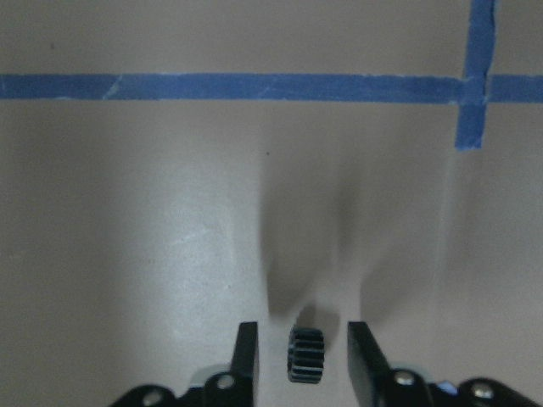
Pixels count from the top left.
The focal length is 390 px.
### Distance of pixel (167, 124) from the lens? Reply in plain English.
The estimated depth of pixel (167, 124) from the camera is 6.3 in.

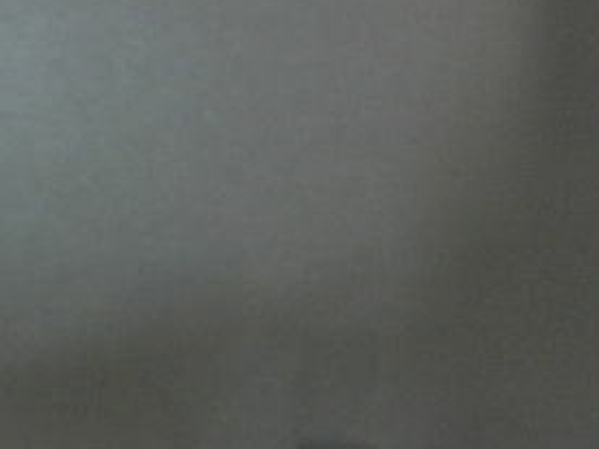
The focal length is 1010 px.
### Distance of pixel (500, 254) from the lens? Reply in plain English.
The estimated depth of pixel (500, 254) from the camera is 6.6 in.

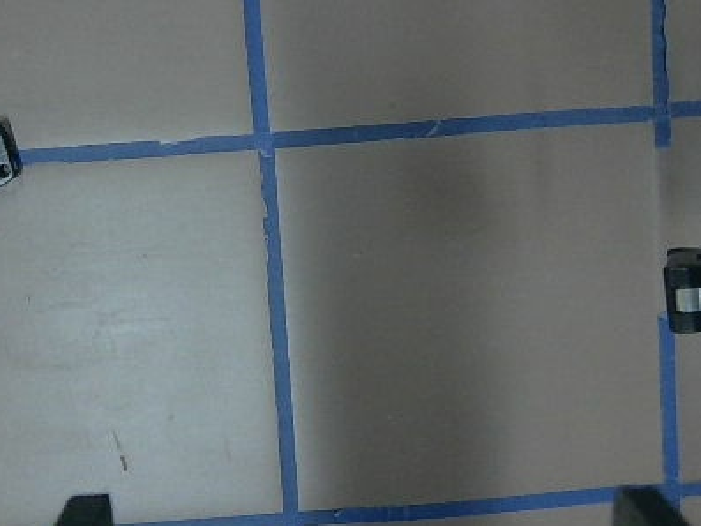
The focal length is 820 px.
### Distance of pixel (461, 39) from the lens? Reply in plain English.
The estimated depth of pixel (461, 39) from the camera is 19.4 in.

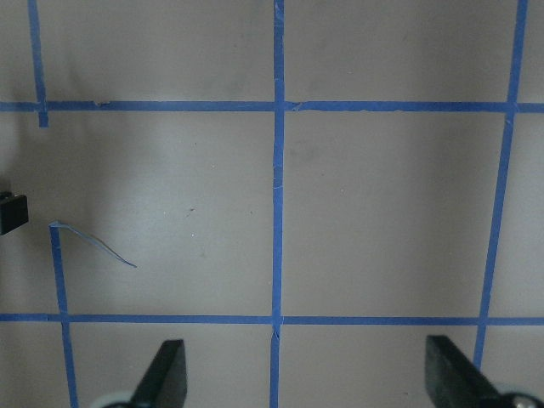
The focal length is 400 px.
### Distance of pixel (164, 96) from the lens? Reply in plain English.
The estimated depth of pixel (164, 96) from the camera is 16.0 in.

